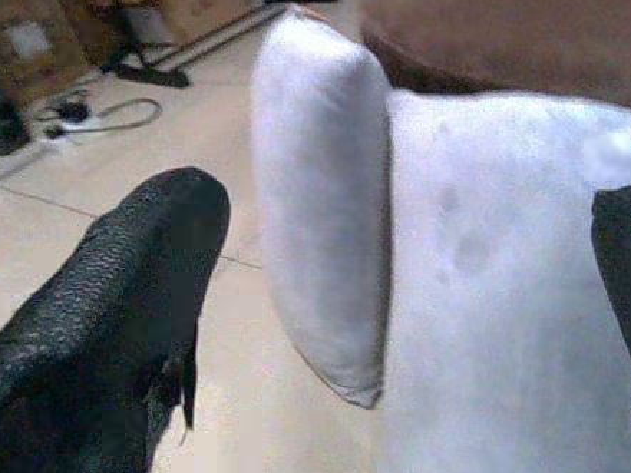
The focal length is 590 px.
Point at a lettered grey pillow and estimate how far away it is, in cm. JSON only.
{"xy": [320, 132], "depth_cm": 53.2}
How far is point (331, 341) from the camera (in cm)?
63.7
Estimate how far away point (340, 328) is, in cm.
62.4
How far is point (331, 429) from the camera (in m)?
0.627
